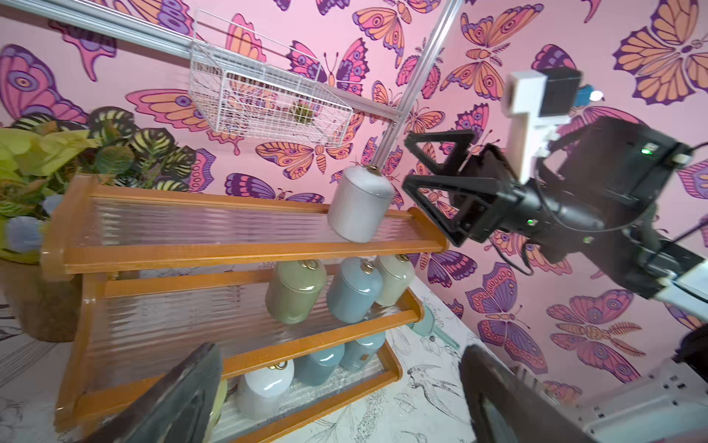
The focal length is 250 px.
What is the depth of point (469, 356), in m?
0.092
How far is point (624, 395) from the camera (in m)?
0.381
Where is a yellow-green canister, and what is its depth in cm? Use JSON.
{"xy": [394, 266], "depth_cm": 44.2}
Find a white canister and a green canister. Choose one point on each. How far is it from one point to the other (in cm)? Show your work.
White canister: pixel (365, 192), depth ≈ 30.2 cm
Green canister: pixel (298, 280), depth ≈ 33.3 cm
Offset across the image ≈ 13.8 cm
Depth offset = 33.3 - 30.2 = 3.1 cm
Straight-line distance = √(offset across the image² + depth offset²) = √(13.8² + 3.1²) = 14.1 cm
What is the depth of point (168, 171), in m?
0.429
